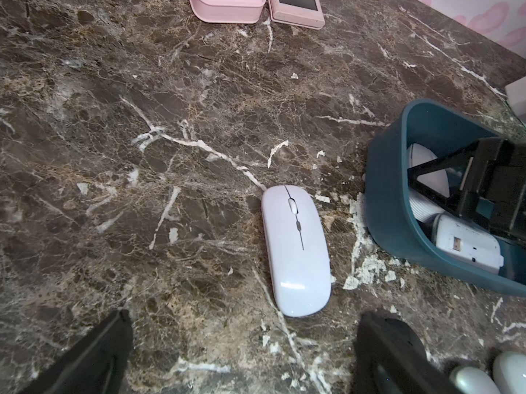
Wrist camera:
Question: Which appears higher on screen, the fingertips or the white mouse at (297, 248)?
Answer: the white mouse at (297, 248)

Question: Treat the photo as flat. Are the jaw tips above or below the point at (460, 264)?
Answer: below

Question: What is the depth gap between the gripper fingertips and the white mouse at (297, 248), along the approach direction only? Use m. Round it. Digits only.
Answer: 0.11

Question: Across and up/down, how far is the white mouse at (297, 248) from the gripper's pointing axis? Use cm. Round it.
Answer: right by 5; down by 5

